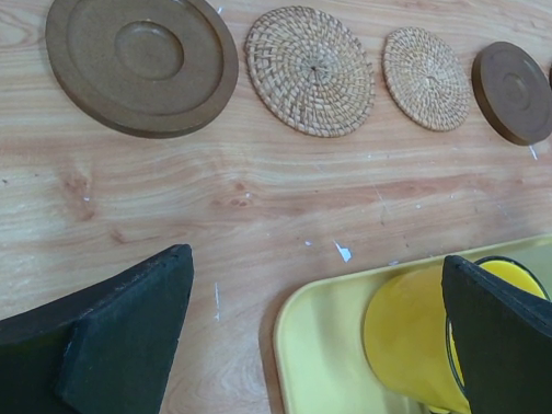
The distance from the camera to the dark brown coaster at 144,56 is 26 cm.
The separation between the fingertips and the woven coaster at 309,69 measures 21 cm.
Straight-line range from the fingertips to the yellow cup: 12 cm.
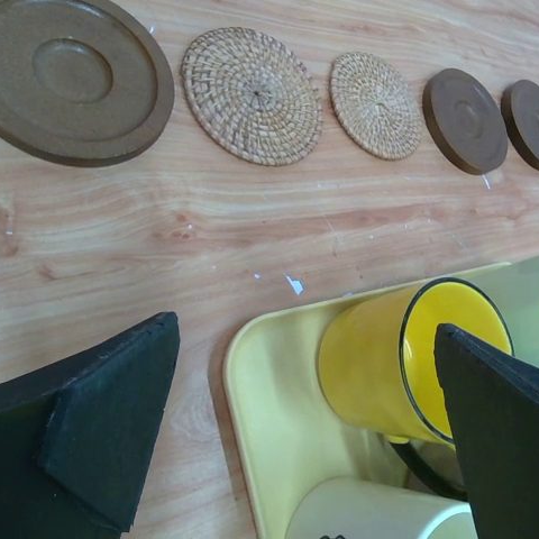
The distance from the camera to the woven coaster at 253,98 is 30 cm.
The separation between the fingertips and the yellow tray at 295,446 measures 14 cm.
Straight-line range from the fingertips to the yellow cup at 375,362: 9 cm.
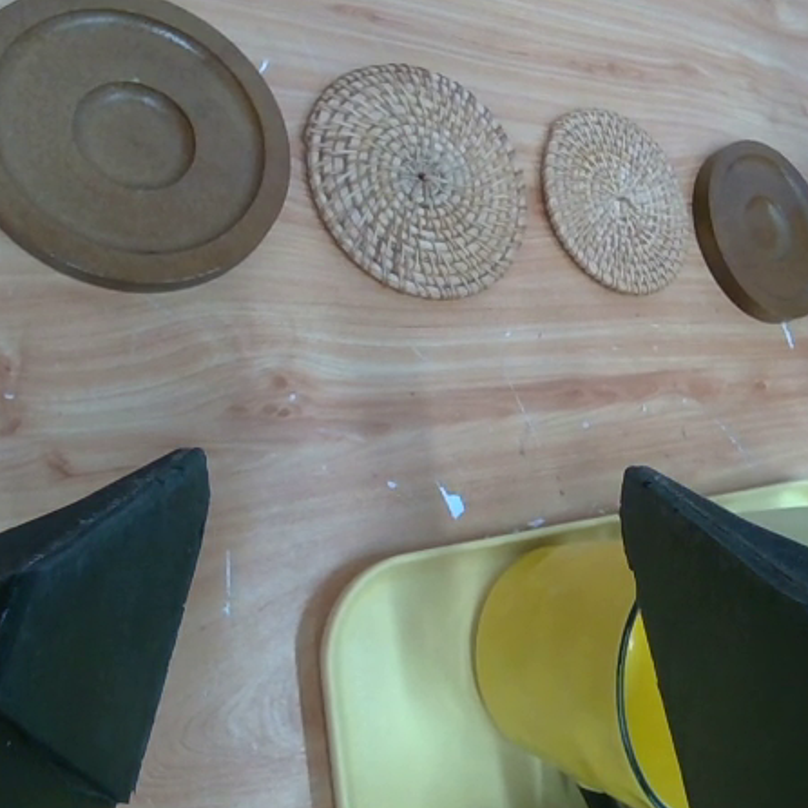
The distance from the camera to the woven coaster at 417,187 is 30 cm.
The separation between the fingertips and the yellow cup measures 11 cm.
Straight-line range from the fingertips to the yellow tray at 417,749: 15 cm.
